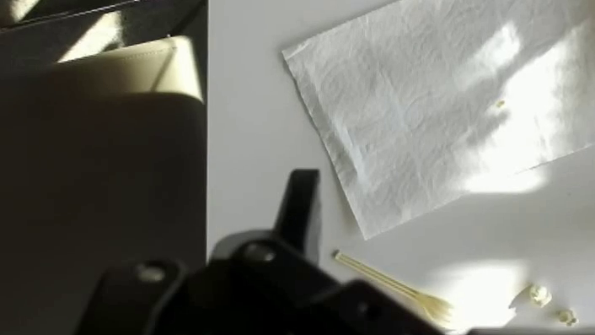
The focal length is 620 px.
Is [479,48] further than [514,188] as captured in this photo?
No

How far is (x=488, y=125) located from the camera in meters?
0.505

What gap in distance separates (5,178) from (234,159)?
0.437 meters

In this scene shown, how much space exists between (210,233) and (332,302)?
44.2 centimetres

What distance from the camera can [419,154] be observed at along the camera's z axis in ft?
1.682

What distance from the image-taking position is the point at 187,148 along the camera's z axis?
81.4cm

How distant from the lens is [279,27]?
0.467 m

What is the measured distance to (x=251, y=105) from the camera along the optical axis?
0.490m

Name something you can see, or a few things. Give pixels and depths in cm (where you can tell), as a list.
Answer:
- napkin (448, 83): 48.9 cm
- fork (407, 291)

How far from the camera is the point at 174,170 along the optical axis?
824mm

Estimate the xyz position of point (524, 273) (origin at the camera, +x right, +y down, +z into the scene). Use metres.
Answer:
(0.213, 0.100, 0.567)

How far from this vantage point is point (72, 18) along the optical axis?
3.956 ft

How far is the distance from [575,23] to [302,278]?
450 mm

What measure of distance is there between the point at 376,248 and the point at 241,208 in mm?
123

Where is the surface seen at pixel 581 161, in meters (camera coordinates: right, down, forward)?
(0.252, -0.005, 0.525)

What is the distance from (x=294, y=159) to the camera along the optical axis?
20.04 inches

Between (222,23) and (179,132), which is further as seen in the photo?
(179,132)

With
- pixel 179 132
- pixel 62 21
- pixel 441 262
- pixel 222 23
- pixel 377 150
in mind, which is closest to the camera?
pixel 222 23
